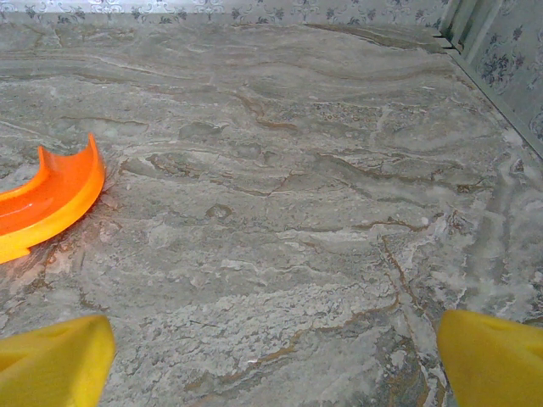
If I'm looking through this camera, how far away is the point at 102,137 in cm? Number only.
23.6
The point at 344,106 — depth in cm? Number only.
27.4
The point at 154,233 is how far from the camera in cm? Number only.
18.7
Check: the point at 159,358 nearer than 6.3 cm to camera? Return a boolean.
False
